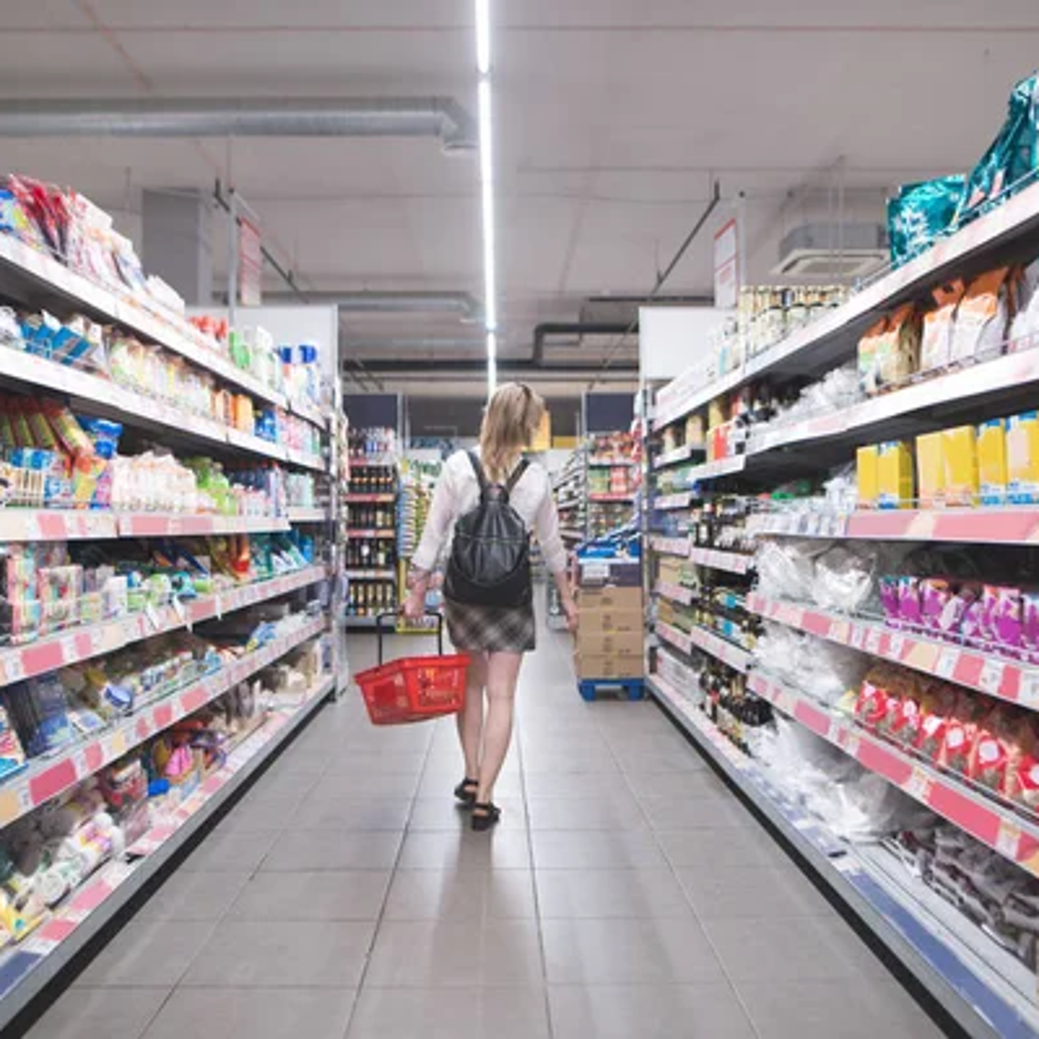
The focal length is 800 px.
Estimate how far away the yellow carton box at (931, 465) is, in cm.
220.5
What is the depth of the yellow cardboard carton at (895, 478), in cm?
238.3
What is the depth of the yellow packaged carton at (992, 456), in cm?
194.1
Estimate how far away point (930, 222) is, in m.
2.38
